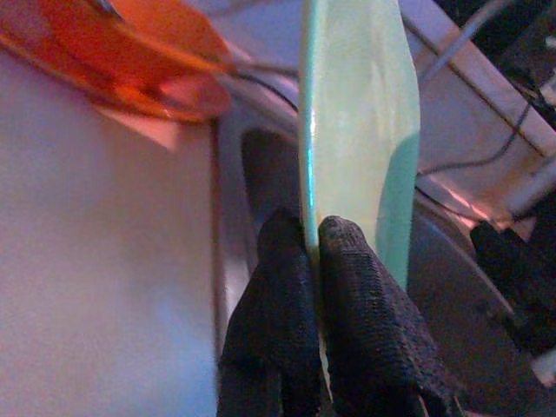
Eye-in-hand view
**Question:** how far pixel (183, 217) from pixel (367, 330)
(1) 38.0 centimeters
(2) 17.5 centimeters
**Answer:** 2

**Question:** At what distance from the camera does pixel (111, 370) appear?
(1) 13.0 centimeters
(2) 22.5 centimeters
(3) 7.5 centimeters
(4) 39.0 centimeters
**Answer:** 1

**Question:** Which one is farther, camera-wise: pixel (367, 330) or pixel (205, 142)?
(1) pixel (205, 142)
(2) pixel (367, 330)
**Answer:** 1

